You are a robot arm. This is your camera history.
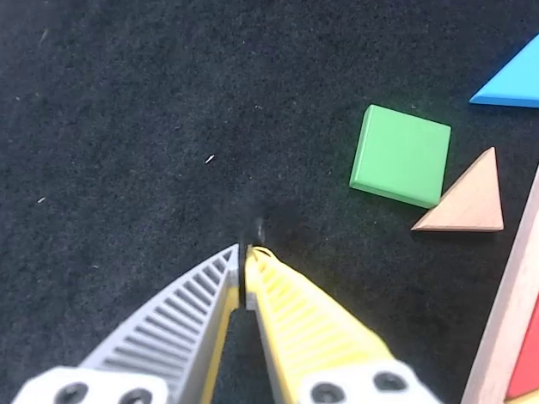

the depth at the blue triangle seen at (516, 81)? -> 16.8cm
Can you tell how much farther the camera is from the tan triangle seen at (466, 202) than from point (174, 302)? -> 5.3cm
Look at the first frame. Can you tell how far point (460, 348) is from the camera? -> 15.0cm
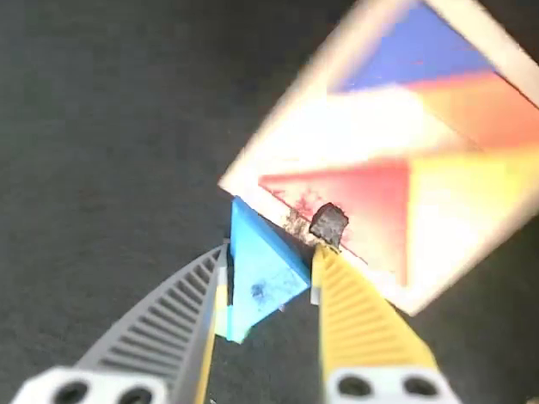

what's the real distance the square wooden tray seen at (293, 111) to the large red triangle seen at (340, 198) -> 4.6cm
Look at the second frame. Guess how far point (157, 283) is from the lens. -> 20.7cm
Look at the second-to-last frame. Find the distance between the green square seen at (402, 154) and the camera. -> 15.6cm
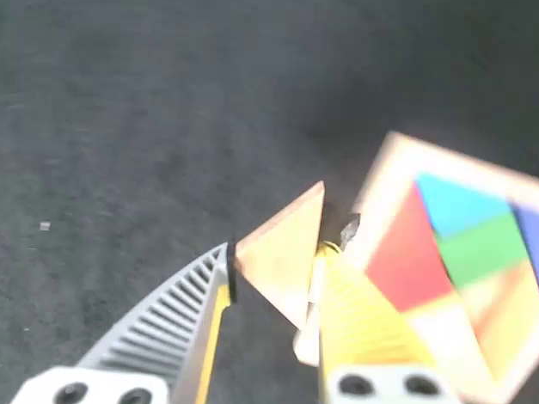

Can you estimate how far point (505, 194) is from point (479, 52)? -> 6.1cm
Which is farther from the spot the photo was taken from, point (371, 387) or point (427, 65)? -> point (427, 65)
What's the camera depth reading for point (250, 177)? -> 16.9cm
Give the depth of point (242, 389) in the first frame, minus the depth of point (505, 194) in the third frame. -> -2.8cm
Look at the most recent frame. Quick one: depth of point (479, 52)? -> 15.2cm
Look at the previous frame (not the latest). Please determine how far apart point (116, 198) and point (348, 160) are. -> 11.0cm
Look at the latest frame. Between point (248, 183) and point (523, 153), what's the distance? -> 11.7cm
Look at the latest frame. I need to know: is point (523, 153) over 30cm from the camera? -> no
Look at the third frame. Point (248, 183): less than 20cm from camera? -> yes
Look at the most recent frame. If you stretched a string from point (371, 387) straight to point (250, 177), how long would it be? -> 10.8cm
